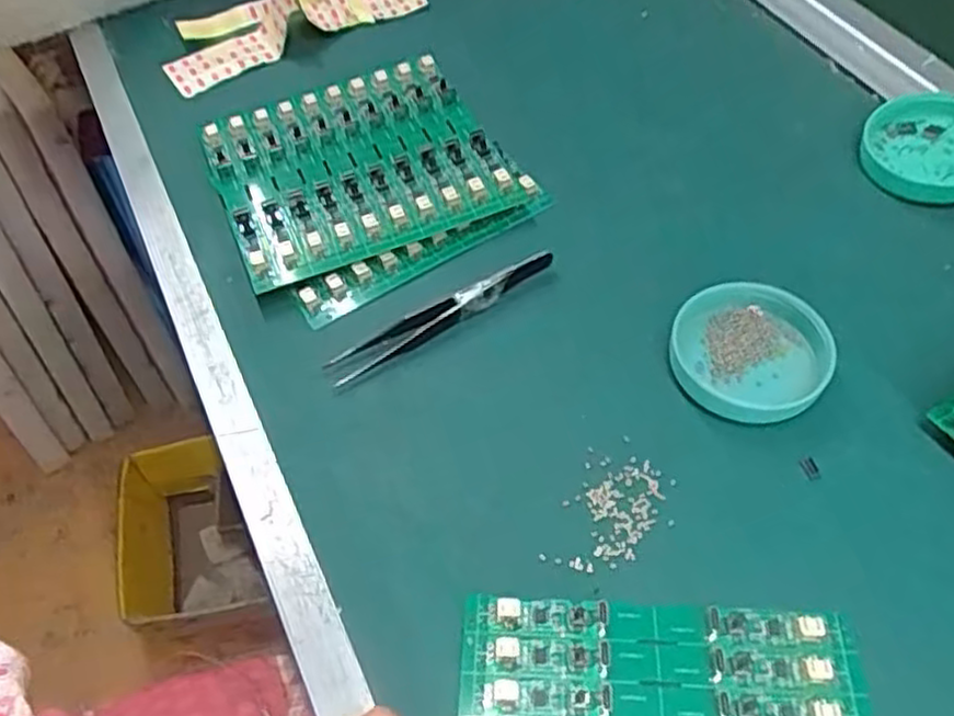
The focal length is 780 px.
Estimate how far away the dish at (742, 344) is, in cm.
33.5
